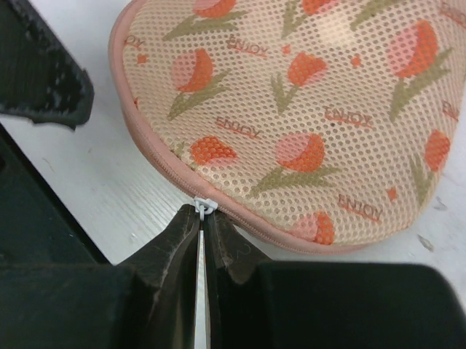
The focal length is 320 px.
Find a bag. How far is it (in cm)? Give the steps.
Location: (292, 96)
Opposite edges: (128, 126), (456, 126)
Size in pixels = 456 - 128 = 328 px
Real size ≈ 16.1 cm
Depth = focal length × real size / size in pixels = 320 × 16.1 / 328 = 15.7 cm
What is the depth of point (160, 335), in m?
0.061
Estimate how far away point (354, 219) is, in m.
0.138
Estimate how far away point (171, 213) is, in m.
0.218
